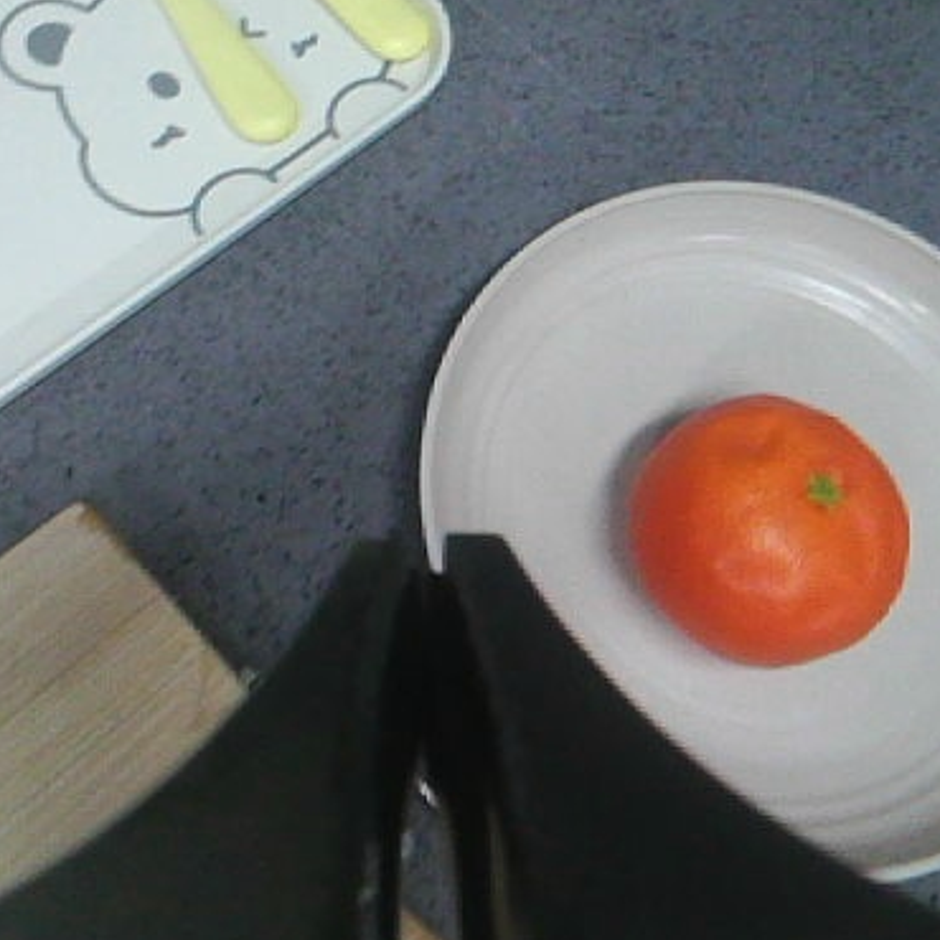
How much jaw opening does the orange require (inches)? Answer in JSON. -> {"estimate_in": 2.7}
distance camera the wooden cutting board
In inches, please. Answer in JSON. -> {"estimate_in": 12.0}
